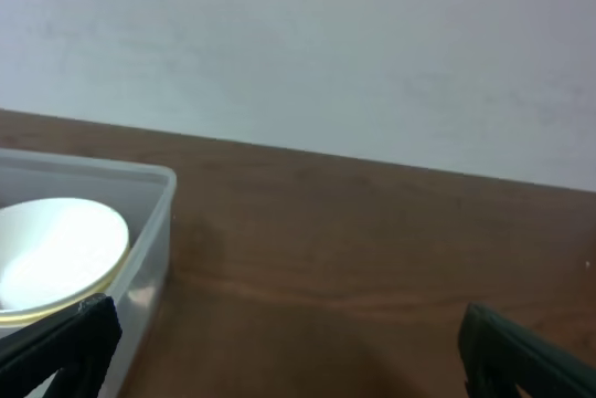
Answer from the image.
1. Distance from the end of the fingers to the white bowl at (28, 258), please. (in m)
0.262 m away.
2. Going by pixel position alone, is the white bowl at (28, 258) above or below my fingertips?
The white bowl at (28, 258) appears above the fingertips in the photo.
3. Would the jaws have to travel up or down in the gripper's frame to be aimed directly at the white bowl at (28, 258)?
It's down.
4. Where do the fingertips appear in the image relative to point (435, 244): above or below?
In the image, the fingertips are below point (435, 244).
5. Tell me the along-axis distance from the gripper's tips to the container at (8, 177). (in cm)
Still 20.2 cm.
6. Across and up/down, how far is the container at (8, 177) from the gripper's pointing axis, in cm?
Shift 23.1 cm to the left and 3.6 cm down.
